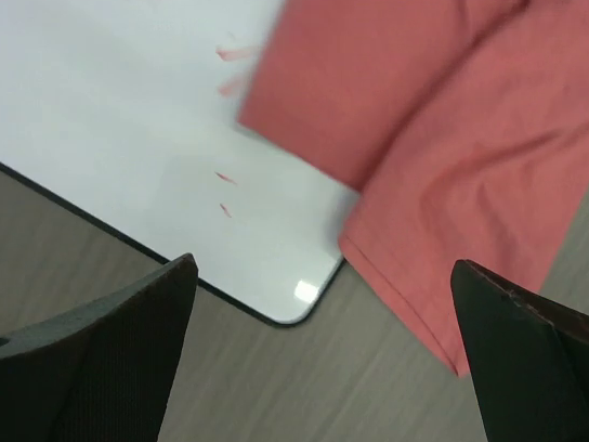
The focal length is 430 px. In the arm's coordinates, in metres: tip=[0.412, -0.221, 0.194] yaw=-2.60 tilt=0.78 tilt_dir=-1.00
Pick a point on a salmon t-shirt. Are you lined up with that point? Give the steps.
Salmon t-shirt: at (460, 83)
Where the gripper would land, going straight down: (336, 213)
Offset right in the image ≈ 0.089 m
Offset up in the image ≈ 0.094 m
Image right, in the arm's axes = (cos(yaw), sin(yaw)) = (cos(-2.60), sin(-2.60)) = (-0.857, -0.516)
Image up, in the arm's axes = (-sin(yaw), cos(yaw)) = (0.516, -0.857)
Move = offset right × image right + offset up × image up = 0.089 × (-0.857, -0.516) + 0.094 × (0.516, -0.857) = (-0.028, -0.126) m
Goal = tip + move = (0.412, -0.221) + (-0.028, -0.126) = (0.384, -0.347) m
Length of the move = √((-0.028)² + (-0.126)²) = 0.129 m
Lined up (within 0.02 m)? 0.129 ≥ 0.02, so no
